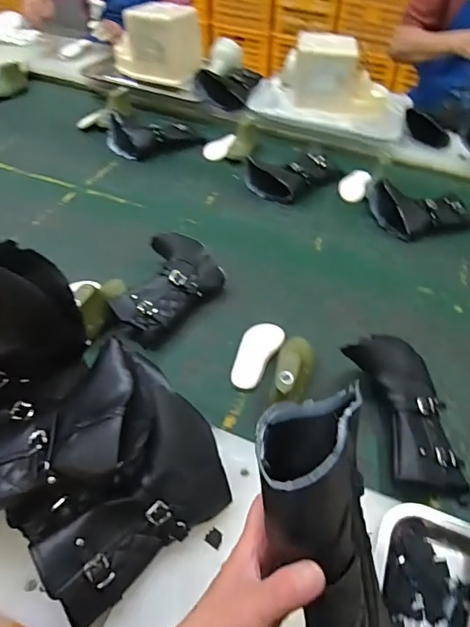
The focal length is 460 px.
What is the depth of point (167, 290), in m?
0.713
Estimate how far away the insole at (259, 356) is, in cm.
68.5
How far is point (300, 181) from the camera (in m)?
0.992
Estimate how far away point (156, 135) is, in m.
1.049
